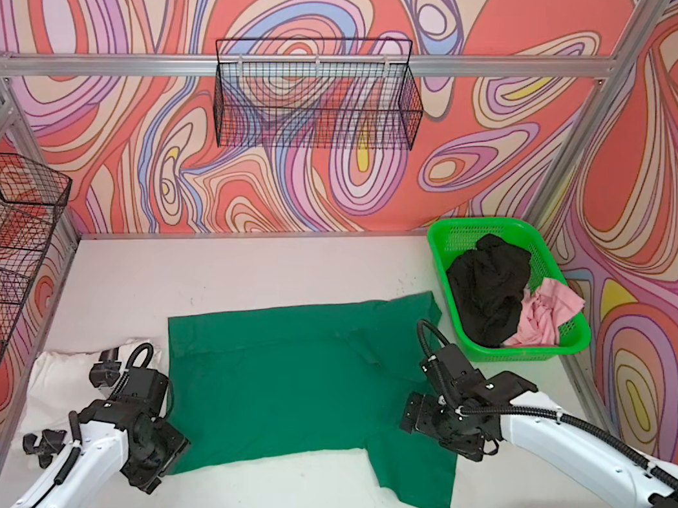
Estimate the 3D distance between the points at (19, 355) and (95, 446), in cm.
58.6
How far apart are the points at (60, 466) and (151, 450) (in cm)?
20.4
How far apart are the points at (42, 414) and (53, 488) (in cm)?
44.7
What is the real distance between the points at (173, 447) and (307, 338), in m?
0.38
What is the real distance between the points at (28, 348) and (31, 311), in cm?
8.3
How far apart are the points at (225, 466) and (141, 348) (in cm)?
27.9
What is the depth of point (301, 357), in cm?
100.7
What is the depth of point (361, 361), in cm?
99.4
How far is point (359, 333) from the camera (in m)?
1.04
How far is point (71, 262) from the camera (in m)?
1.21
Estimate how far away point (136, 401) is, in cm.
68.1
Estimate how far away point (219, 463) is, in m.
0.85
